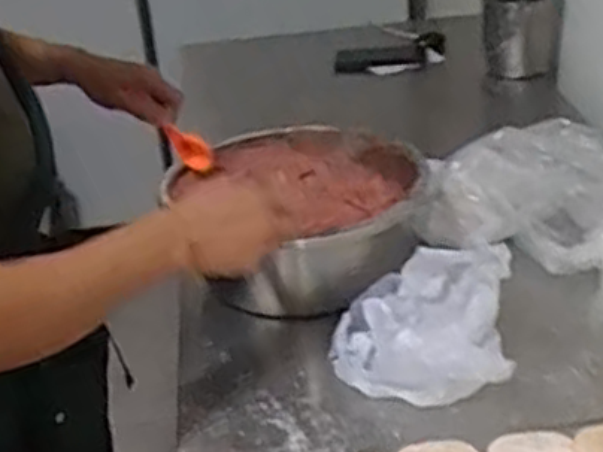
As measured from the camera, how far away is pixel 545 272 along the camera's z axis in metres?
1.04

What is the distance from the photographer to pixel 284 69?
63.76 inches

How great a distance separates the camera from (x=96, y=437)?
0.86 meters

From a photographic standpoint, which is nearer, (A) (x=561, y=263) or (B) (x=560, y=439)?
(B) (x=560, y=439)

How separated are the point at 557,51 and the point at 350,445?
35.17 inches

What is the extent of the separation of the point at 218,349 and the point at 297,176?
20.4 cm

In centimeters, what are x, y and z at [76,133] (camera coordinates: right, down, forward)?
(-26.2, -10.8, 113.3)

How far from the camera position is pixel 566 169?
41.06 inches

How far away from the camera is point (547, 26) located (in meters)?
1.49

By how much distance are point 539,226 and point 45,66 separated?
58.9 cm

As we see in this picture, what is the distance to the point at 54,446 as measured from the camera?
846mm

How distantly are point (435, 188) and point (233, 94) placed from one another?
0.59 metres

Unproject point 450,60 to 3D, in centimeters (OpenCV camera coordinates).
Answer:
(25.1, -28.0, 161.8)

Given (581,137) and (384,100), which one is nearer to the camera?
(581,137)

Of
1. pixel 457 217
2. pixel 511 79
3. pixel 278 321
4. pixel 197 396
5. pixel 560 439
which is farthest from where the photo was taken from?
pixel 511 79

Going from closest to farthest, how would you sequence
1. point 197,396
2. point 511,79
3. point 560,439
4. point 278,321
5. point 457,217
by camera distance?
point 560,439 → point 197,396 → point 278,321 → point 457,217 → point 511,79

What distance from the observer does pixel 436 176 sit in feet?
3.66

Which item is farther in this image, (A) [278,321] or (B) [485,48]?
(B) [485,48]

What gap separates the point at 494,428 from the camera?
0.84 meters

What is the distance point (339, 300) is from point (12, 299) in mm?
393

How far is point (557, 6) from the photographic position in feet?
4.96

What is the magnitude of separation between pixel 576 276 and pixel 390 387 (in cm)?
27.6

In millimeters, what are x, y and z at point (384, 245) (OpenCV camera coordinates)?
(83, 20, 967)
